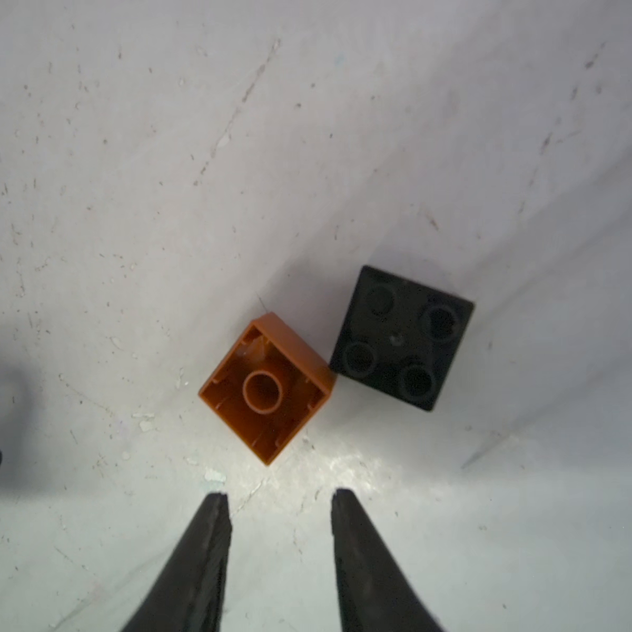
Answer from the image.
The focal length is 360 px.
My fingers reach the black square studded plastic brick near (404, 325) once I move 3.5 centimeters to the right, 3.9 centimeters up and 2.5 centimeters forward.
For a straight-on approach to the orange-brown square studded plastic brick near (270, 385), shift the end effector 0.3 centimeters to the left and 1.4 centimeters up.
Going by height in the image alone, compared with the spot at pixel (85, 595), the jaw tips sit higher.
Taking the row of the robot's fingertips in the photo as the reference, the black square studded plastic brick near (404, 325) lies above it.
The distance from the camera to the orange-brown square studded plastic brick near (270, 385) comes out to 11.8 centimeters.
